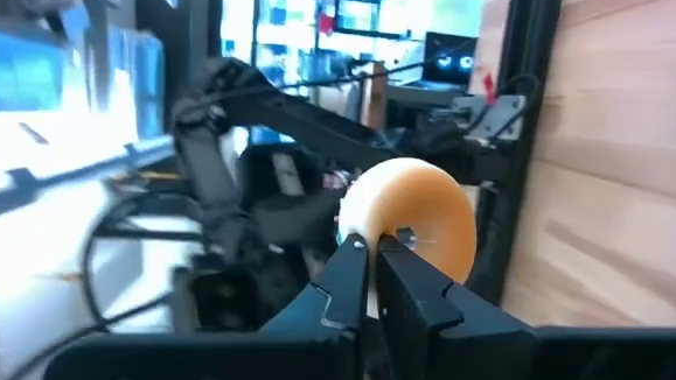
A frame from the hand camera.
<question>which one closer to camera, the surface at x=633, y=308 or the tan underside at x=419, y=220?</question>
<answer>The tan underside at x=419, y=220</answer>
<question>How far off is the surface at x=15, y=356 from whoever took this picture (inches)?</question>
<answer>104 in</answer>
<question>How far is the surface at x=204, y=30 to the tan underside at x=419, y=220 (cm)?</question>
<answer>440 cm</answer>
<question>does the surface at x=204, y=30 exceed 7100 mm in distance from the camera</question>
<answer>No</answer>
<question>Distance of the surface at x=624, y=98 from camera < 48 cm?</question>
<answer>Yes</answer>
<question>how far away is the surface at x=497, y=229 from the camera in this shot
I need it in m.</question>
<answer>0.45 m</answer>
